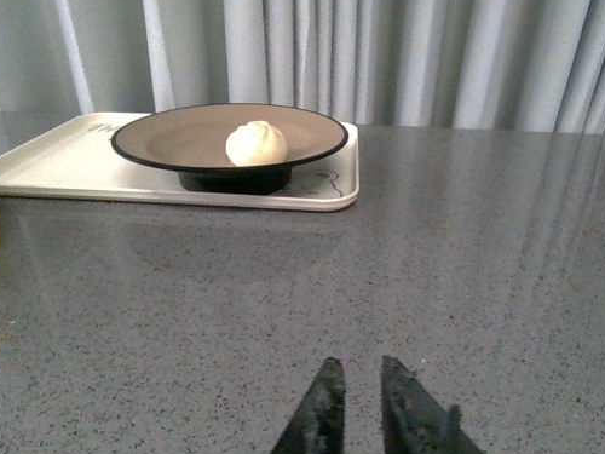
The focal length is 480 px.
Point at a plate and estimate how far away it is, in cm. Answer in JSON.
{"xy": [180, 141], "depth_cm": 50.6}
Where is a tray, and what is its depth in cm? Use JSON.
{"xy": [70, 162], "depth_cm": 54.5}
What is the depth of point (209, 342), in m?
0.279
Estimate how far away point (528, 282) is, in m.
0.340
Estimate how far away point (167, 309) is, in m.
0.305
